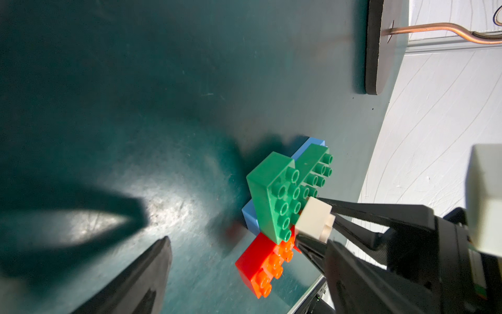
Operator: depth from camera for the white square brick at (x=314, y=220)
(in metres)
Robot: 0.145 metres
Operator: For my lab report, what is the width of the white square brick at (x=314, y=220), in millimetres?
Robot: 27 millimetres
